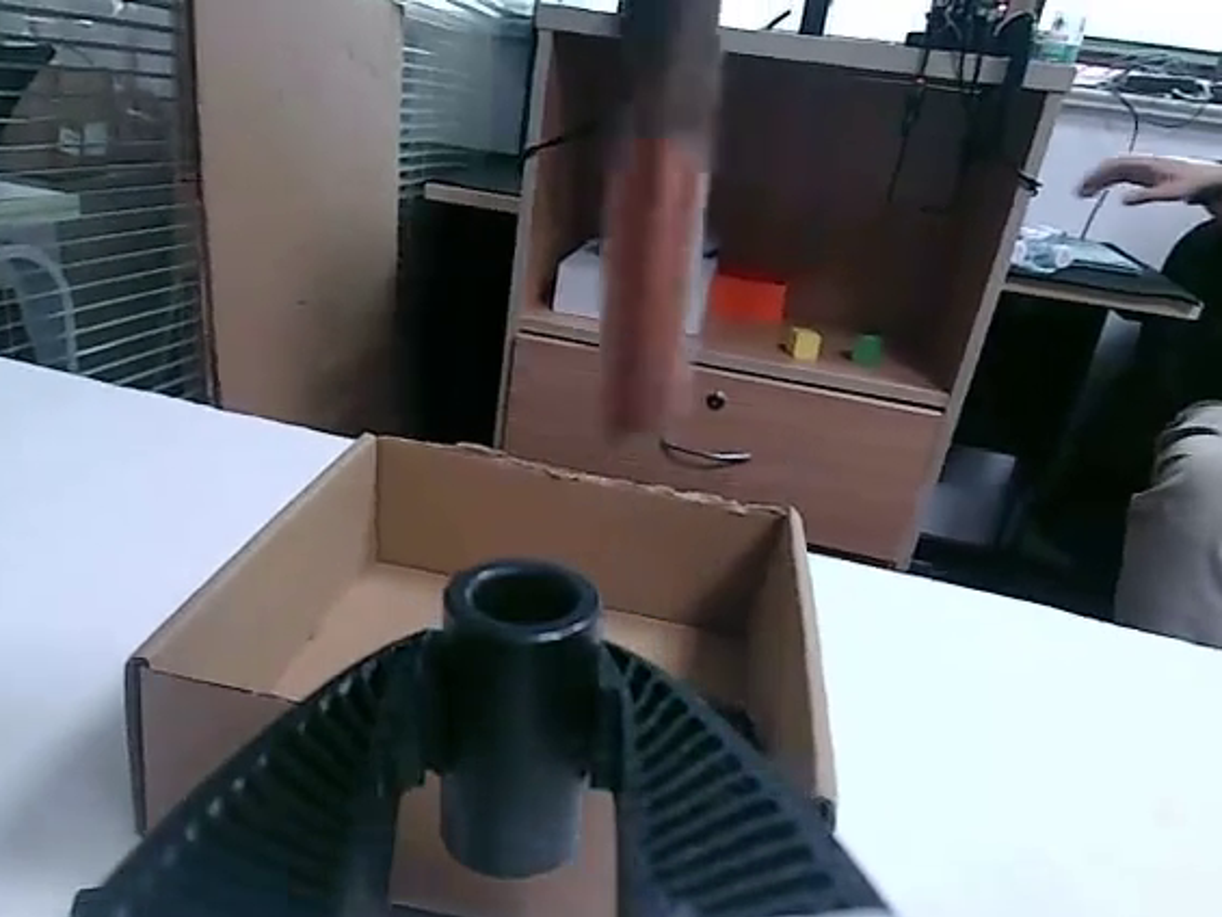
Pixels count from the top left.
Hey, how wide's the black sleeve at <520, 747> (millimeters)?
19mm
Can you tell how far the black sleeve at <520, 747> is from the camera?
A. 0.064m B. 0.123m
B
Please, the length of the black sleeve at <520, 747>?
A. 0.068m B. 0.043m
B
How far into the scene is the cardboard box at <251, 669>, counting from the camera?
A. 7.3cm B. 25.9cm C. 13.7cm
B
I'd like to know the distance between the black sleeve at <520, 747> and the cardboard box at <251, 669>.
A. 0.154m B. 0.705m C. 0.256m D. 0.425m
A
